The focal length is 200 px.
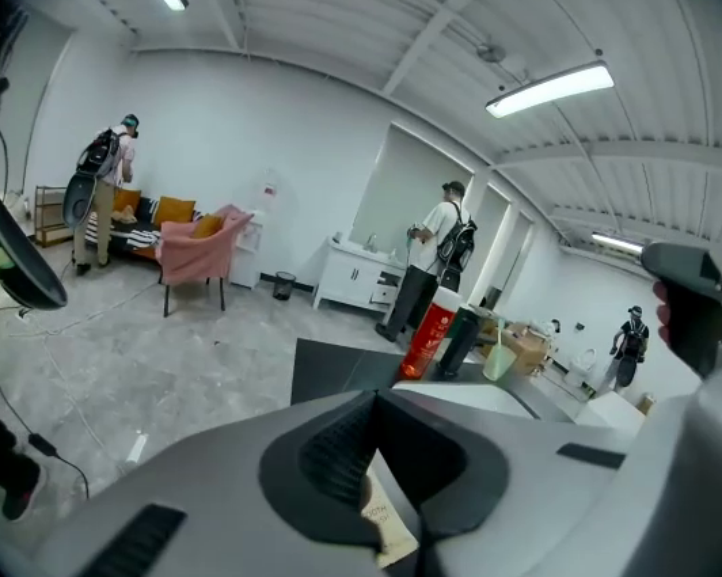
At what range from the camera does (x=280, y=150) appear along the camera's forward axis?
209.3cm

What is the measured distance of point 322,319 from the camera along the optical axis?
2.188 meters

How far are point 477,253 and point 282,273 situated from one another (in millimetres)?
3165

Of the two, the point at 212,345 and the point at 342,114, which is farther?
the point at 342,114

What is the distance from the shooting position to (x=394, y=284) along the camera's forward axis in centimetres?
251.3

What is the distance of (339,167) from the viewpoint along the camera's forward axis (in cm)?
232.3

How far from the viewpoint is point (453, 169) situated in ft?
8.814

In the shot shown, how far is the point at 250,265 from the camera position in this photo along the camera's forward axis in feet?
7.012

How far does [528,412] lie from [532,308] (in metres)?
5.051

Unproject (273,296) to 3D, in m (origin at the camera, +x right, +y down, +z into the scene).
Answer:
(-1.005, 0.091, 2.270)

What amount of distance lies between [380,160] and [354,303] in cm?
187.6

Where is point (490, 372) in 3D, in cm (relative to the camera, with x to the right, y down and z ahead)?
(39.2, 25.7, 52.9)

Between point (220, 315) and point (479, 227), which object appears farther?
point (479, 227)

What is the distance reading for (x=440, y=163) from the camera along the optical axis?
2.611 meters

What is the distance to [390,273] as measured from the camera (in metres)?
2.423

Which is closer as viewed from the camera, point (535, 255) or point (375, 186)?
point (375, 186)

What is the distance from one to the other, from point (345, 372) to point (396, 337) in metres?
2.056

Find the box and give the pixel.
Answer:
(388, 524)
